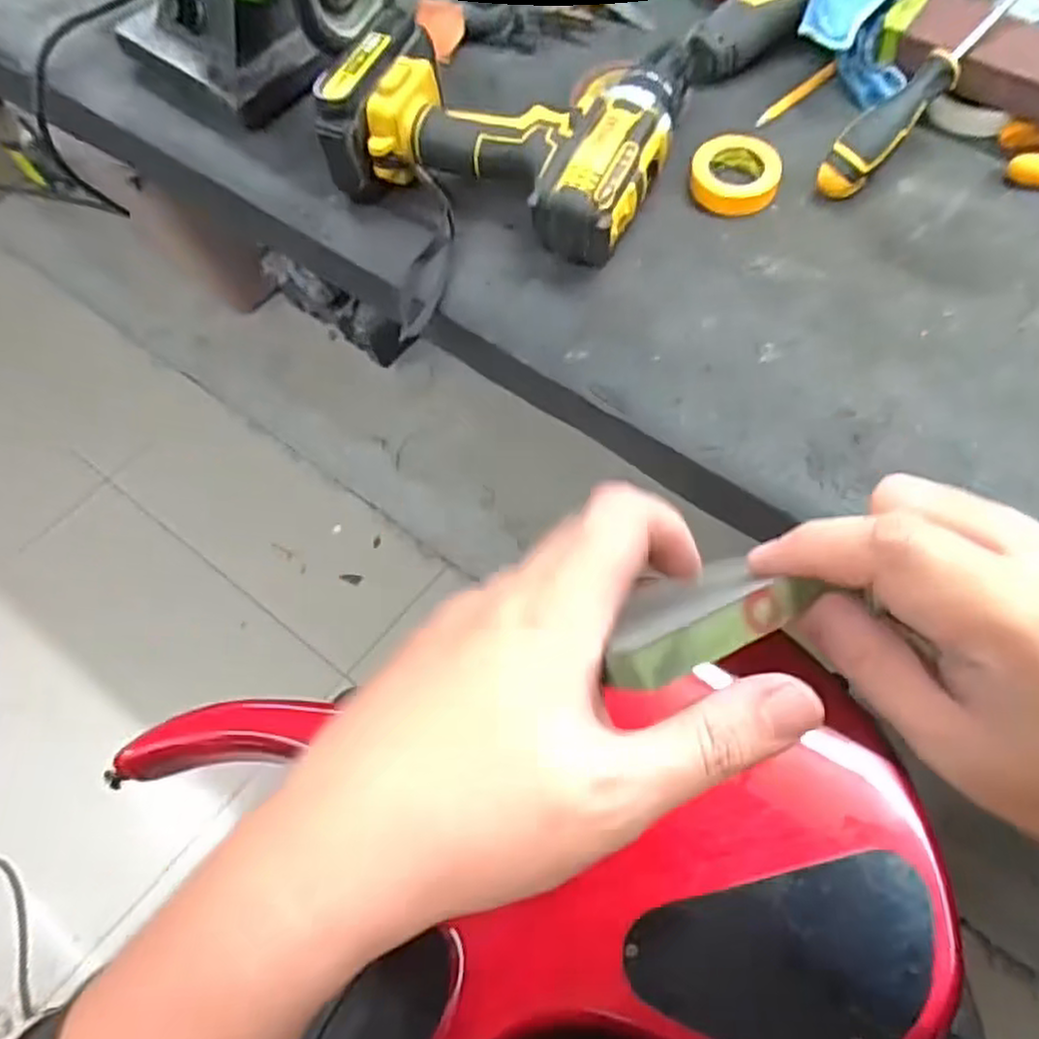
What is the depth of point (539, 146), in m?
0.457
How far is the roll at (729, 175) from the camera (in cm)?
49.9
